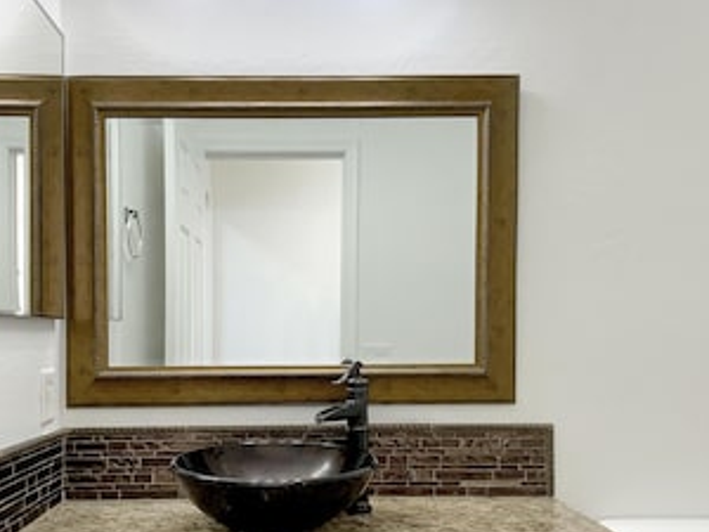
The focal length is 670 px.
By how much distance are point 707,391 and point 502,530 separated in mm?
663

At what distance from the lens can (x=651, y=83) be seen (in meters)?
1.65

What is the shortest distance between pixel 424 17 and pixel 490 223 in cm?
49

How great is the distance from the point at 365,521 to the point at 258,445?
0.90 feet

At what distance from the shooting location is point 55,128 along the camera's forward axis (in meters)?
1.41

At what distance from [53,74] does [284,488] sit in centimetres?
101

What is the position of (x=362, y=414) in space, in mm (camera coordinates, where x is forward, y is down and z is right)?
(1345, 309, 13)

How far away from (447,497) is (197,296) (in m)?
0.72

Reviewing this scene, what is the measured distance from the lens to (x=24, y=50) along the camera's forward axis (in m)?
1.30

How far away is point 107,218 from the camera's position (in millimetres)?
1470

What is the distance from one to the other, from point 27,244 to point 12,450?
39cm

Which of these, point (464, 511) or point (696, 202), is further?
point (696, 202)

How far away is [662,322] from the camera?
1.60 meters

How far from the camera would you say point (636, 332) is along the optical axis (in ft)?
5.22

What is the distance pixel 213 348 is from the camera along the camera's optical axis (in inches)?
57.8

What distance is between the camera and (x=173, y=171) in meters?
1.50

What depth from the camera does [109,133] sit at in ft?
4.90

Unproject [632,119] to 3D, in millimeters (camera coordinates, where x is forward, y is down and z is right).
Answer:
(1634, -323, 627)

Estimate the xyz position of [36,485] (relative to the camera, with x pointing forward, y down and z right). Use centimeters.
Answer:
(126, 44, -64)
